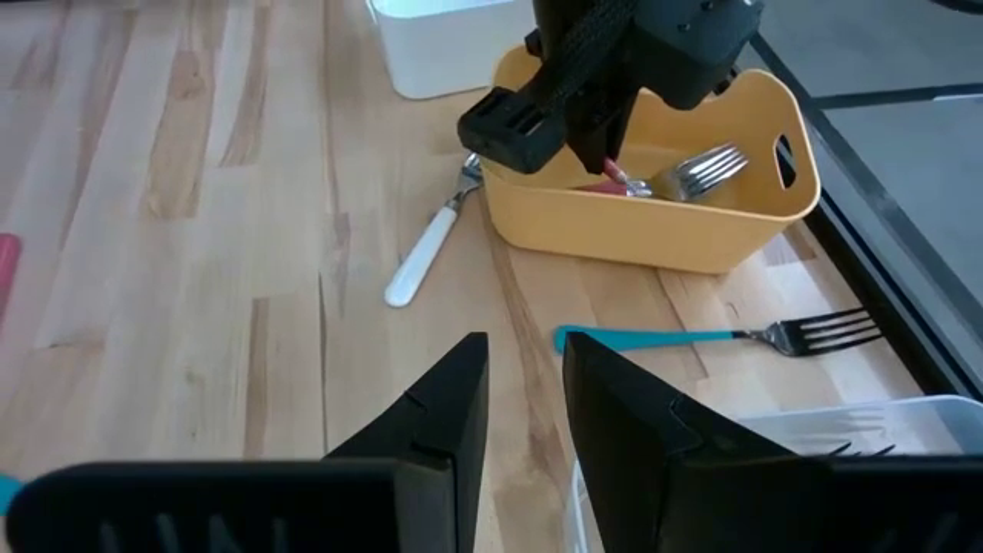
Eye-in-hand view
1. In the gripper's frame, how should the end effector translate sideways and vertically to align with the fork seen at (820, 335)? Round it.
To center the fork seen at (820, 335) on the tool axis, the gripper moves 20cm right and 9cm down.
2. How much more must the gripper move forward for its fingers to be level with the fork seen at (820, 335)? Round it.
Projected onto the approach axis, the distance from the fingertips to the fork seen at (820, 335) comes to 19cm.
